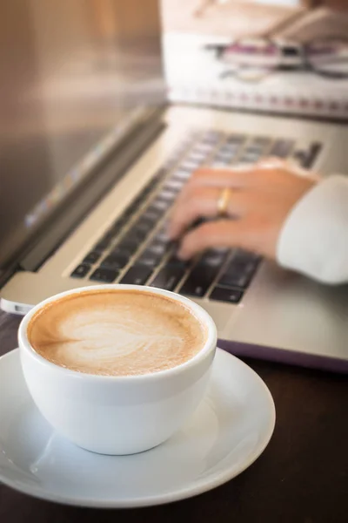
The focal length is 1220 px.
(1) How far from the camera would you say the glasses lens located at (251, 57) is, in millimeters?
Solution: 1215 millimetres.
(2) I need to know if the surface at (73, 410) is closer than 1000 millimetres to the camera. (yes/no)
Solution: Yes.
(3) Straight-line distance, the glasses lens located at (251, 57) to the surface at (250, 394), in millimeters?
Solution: 619 millimetres.
